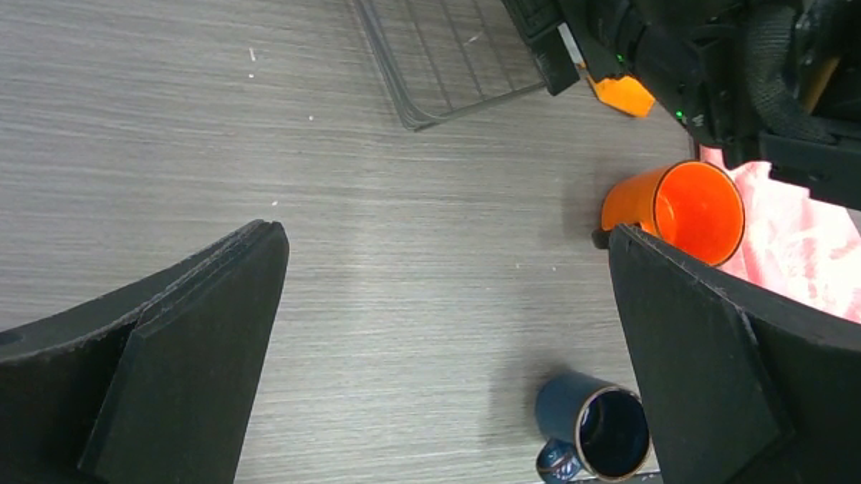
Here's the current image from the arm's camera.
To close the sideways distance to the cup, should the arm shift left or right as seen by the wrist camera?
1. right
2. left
1
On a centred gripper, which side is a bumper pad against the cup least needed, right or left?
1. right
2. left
2
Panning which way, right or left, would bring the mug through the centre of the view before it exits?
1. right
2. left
1
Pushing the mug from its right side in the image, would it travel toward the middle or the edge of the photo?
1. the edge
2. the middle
2
